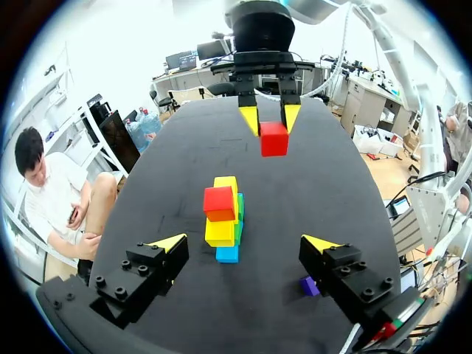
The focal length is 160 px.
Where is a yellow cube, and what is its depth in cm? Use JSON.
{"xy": [220, 231], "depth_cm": 16.8}
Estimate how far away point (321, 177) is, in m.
0.321
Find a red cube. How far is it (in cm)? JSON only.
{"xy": [274, 134], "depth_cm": 15.9}
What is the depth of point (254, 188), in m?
0.316
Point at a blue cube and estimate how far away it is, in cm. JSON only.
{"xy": [226, 254], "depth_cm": 20.5}
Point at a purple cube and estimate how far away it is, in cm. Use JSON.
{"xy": [307, 283], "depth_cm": 16.9}
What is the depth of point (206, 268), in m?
0.218
